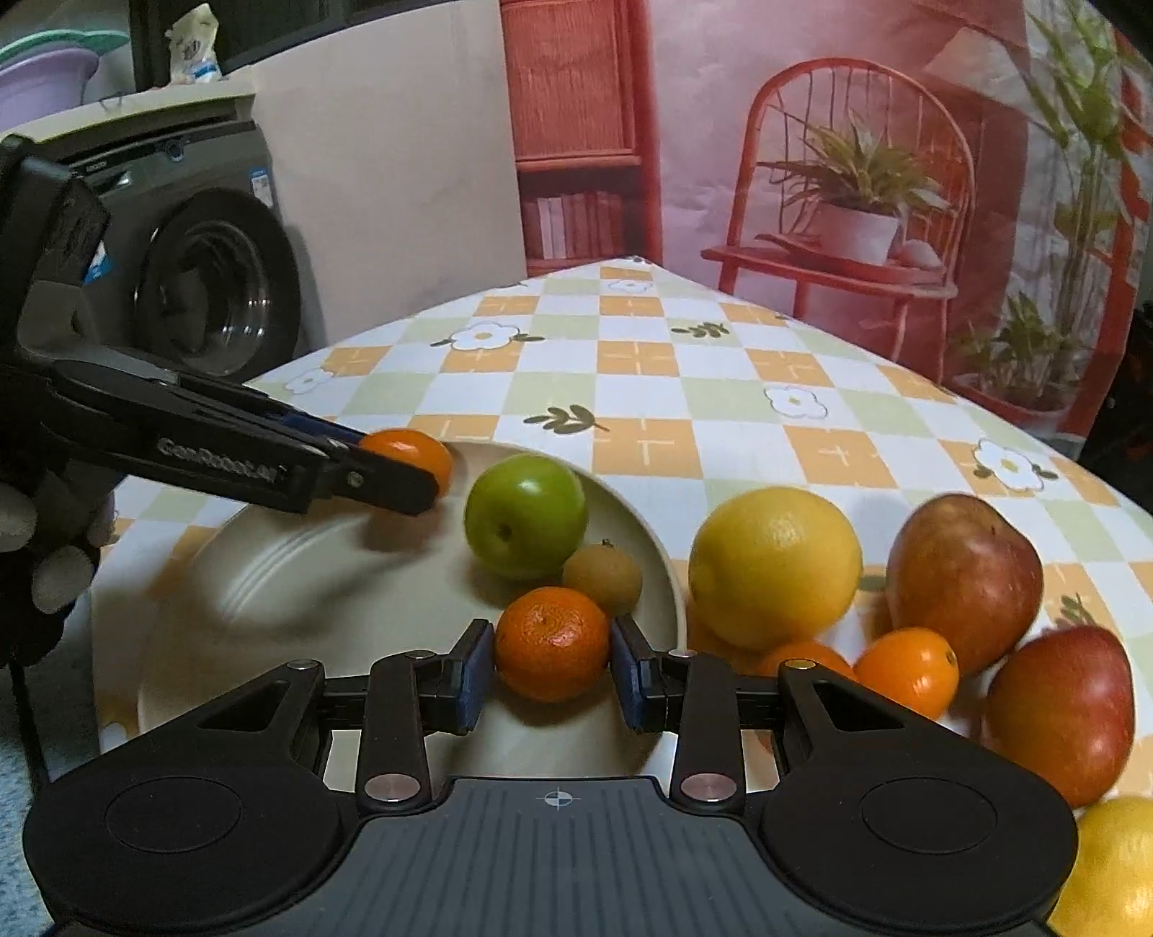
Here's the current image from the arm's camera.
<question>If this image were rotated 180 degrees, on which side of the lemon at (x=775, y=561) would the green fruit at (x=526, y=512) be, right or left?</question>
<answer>Right</answer>
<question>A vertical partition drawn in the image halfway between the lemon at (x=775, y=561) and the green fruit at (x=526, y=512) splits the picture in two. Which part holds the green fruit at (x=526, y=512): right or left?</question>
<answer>Left</answer>
